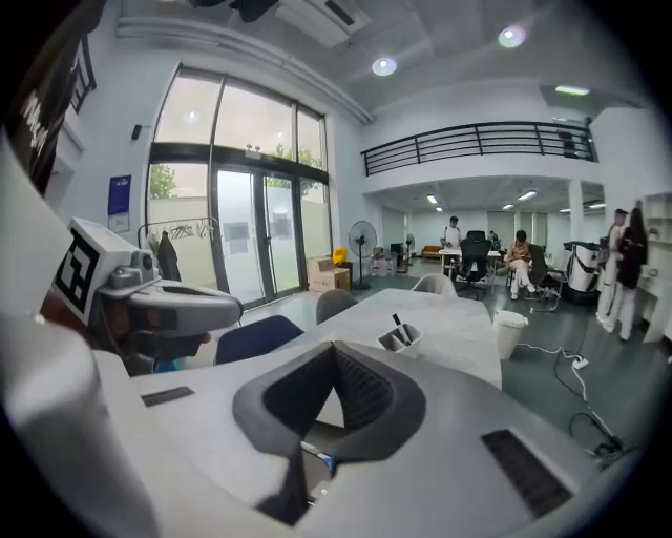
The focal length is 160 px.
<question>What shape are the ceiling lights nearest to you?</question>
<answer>The nearest ceiling lights are round.</answer>
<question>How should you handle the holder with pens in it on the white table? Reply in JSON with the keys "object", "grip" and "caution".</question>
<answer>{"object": "pen holder", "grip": "grasp the outer sides gently and keep it upright", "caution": "avoid tipping it so the pens do not fall out"}</answer>
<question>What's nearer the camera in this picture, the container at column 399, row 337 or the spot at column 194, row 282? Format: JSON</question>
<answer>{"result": "container at column 399, row 337"}</answer>
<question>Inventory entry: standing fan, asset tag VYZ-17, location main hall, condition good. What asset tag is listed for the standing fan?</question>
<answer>VYZ-17</answer>
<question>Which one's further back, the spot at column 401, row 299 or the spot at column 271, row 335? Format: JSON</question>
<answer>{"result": "spot at column 401, row 299"}</answer>
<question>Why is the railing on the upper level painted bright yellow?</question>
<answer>The railing on the upper level is black, not bright yellow.</answer>
